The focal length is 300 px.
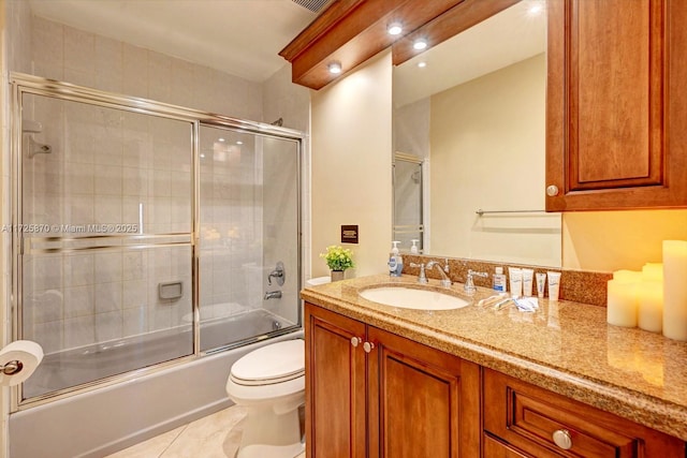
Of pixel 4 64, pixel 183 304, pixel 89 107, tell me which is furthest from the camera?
pixel 183 304

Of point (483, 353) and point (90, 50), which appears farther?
point (90, 50)

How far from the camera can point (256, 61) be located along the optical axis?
8.32 ft

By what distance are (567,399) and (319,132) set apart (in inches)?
78.9

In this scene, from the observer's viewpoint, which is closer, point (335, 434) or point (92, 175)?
point (335, 434)

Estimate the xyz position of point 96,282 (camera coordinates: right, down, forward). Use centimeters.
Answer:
(-185, 40, 224)

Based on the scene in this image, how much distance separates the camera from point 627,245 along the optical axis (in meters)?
0.98

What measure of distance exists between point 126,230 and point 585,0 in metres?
2.80

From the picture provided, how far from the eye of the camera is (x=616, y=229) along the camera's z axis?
39.4 inches

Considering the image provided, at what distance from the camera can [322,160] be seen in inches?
85.6

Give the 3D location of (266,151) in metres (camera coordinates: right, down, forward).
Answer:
(-0.70, -0.70, 2.73)

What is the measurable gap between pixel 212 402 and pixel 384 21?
8.00 ft

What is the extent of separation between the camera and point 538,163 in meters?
1.17

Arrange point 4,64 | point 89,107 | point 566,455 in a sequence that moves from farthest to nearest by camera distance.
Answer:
point 89,107 → point 4,64 → point 566,455

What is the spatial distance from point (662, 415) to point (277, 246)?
2.52 m

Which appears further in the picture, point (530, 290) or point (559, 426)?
point (530, 290)

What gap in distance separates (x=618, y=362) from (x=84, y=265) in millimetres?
2918

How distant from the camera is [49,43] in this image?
202 cm

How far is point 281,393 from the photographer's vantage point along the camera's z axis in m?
1.47

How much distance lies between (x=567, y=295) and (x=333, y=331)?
0.86 meters

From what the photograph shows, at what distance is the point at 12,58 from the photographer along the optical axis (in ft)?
4.91

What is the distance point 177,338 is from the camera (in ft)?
7.59

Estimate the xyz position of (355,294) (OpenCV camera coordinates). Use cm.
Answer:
(5, 27, 123)
